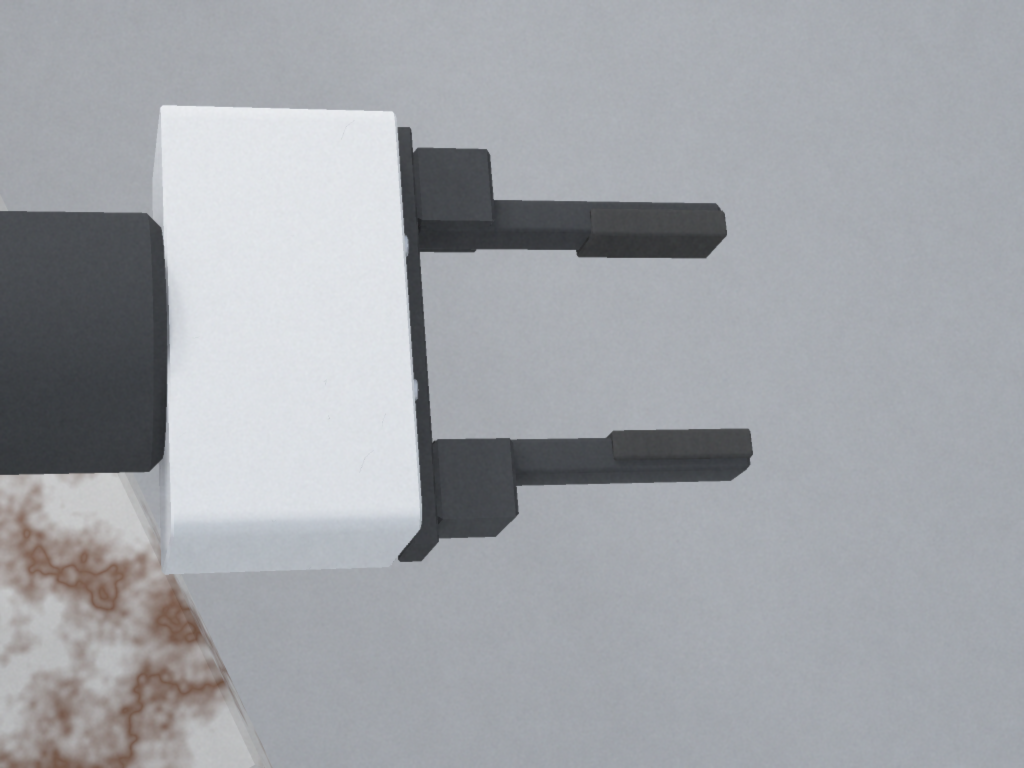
Input: Depth to point 940,346, please. A rough figure will do. Reply in plain English.
Output: 139 centimeters or so.
Input: farther from camera: point 598,54 than point 350,158? Yes or no?
Output: Yes
Input: I want to know how far point 49,165 is from the camera. A rough figure will do. Reply in plain English.
Output: It's about 144 centimeters away.
Input: How far away from the viewer does point 495,523 sit? A rough figure will do. Reply in plain English.
Output: 42 centimeters.
Input: what depth is point 263,135 at
A rough figure will do. Reply in plain English.
Output: Close to 41 centimeters.
